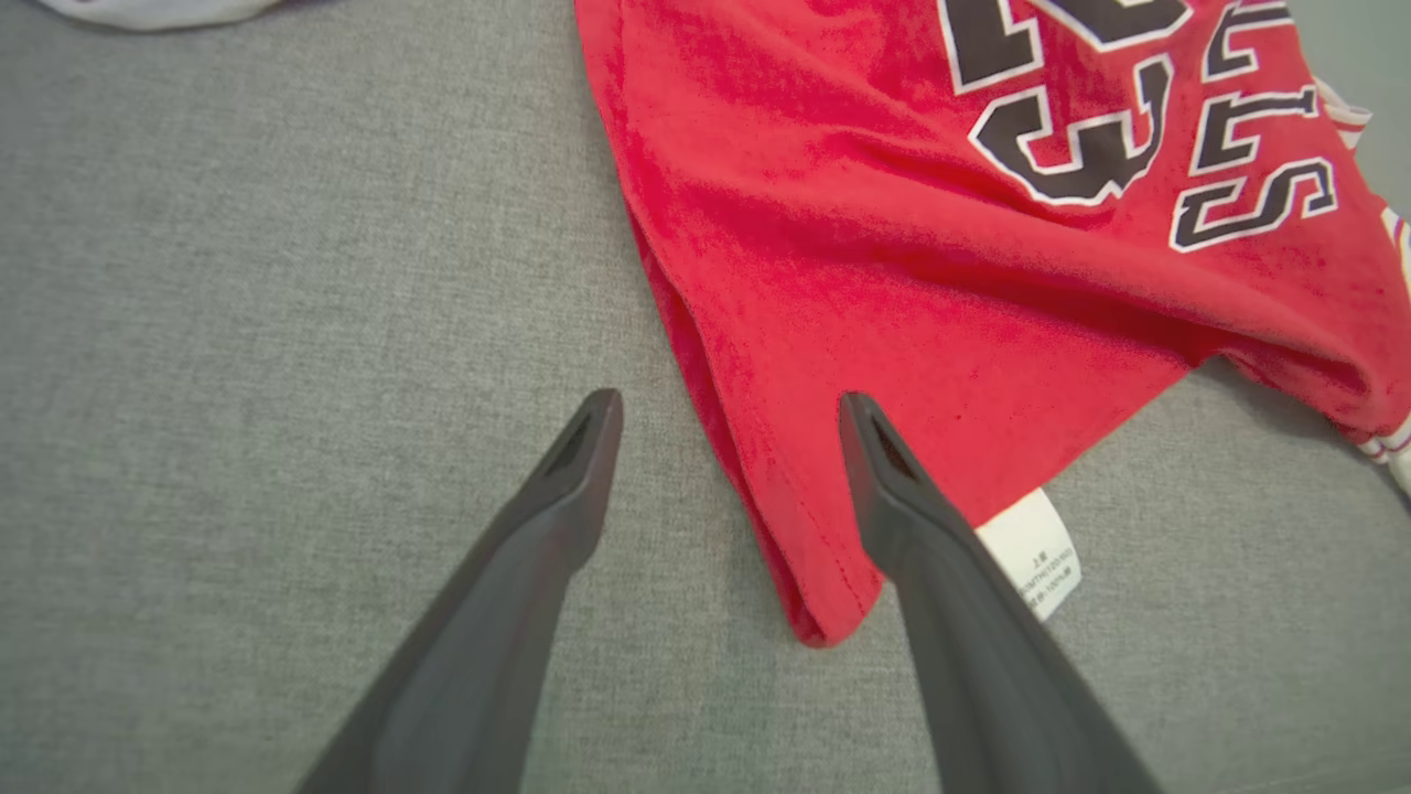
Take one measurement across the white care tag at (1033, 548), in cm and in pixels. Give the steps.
Actual size ≈ 3.1 cm
Edge pixels: (1008, 509), (1065, 596)
Size in the image = √((1065 - 1008)² + (596 - 509)²) = 104 px
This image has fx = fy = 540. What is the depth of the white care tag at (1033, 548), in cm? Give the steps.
Distance from the camera = focal length × actual size / size in the image = 540 × 3.1 / 104 = 16.1 cm
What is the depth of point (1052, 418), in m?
0.168
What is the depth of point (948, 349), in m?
0.167
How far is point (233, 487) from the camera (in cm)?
11.8
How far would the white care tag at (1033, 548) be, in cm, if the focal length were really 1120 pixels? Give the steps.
Distance from the camera = focal length × actual size / size in the image = 1120 × 3.1 / 104 = 33.4 cm
